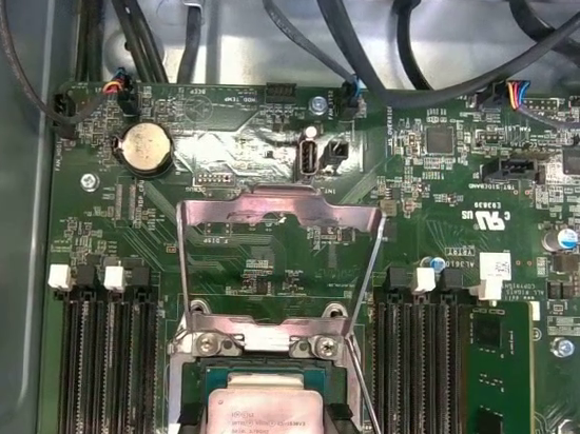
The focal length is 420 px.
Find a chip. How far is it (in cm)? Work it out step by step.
Pixel: (438, 136)
Endpoints: (439, 126), (439, 153)
Span in the image = 153 - 126 = 27 px
True span ≈ 1.1 cm
Depth = focal length · true span / span in the image = 420 · 1.1 / 27 = 17.1 cm
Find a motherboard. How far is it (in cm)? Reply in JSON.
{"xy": [455, 258], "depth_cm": 17.1}
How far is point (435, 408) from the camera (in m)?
0.163
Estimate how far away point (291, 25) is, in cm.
18.8
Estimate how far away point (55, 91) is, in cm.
17.3
